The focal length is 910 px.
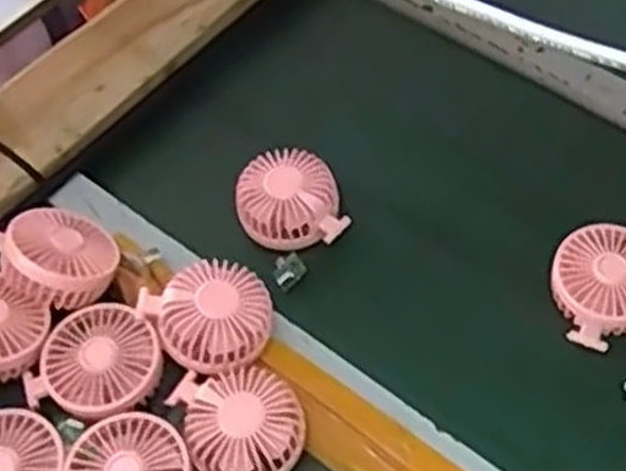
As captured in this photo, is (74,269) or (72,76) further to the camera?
(72,76)

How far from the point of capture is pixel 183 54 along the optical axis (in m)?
0.923

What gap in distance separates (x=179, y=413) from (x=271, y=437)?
0.087m

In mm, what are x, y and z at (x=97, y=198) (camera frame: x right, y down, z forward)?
(-201, -35, 865)

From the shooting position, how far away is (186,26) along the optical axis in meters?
0.925

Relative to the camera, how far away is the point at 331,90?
1041mm

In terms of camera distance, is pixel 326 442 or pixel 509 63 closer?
pixel 326 442

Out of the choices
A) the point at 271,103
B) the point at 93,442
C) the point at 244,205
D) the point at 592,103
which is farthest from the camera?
the point at 271,103

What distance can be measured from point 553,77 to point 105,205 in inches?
18.02

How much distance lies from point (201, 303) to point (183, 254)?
0.117m

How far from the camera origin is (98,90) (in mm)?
869

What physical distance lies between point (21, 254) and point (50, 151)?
0.126m

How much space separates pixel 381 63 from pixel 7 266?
18.88 inches

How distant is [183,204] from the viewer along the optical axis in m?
1.055

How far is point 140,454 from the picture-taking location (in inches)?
26.47

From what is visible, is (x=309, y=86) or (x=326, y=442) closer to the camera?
(x=326, y=442)

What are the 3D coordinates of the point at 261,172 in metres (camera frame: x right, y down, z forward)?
(-0.046, -0.057, 0.818)

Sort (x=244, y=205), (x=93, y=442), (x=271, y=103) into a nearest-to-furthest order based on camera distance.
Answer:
(x=93, y=442) → (x=244, y=205) → (x=271, y=103)

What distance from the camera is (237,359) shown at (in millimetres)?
720

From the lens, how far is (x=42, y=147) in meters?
0.837

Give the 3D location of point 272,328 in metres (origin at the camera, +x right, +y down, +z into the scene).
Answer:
(-0.033, 0.077, 0.763)

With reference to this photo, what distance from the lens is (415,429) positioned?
71.2cm

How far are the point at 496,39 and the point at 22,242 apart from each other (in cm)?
50.0
